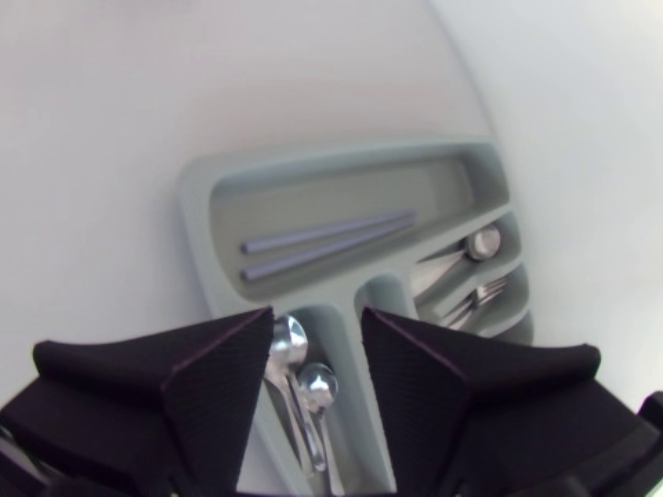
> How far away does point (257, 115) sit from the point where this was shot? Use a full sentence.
Relative to the camera, point (257, 115) sits at a depth of 20.7 centimeters.
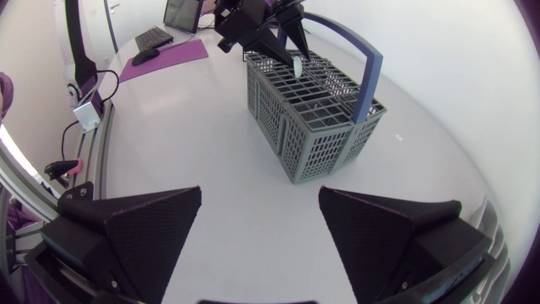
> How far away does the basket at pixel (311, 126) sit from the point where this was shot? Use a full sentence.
Relative to the camera, the basket at pixel (311, 126) sits at a depth of 21.8 centimeters.
